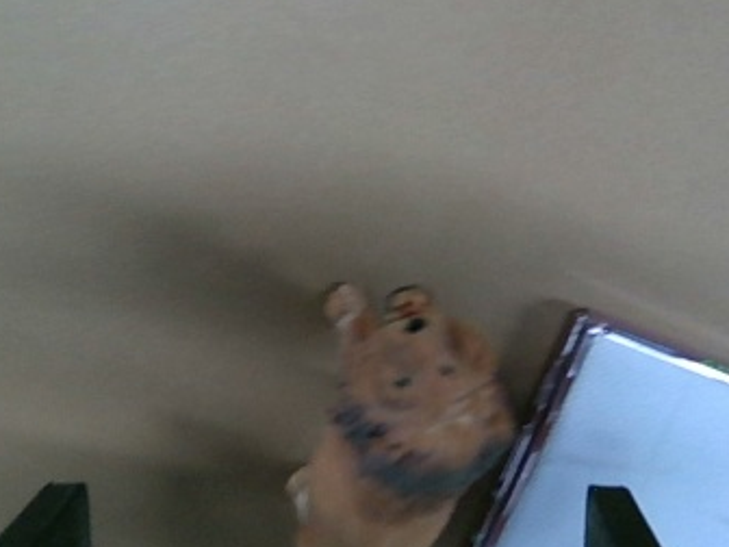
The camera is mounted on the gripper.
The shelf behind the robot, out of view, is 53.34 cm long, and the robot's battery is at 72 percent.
- In terms of distance to the camera, which is greater: the point seen at column 656, row 493 or the lion statue seen at column 387, row 474?
- the point seen at column 656, row 493
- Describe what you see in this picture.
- A blurry orange-brown animal figure with a dark band around its neck sits on a plain beige-grey surface beside a pale flat object with a dark, shiny edge, with dark gripper tips at the bottom.
- does the spot at pixel column 636, row 226 sit further than 10 inches away from the lens
Write 1 for yes and 0 for no.
- 0
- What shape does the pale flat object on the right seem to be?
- It looks rectangular, with a corner in view.
- For this image, determine the depth of the spot at pixel column 478, row 287.
- approx. 8.7 inches
- Could you work out the distance between the point seen at column 656, row 493 and the lion statue seen at column 387, row 474?
- approx. 3.9 inches
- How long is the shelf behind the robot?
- 53.34 cm
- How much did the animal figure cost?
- The photo can't show that.
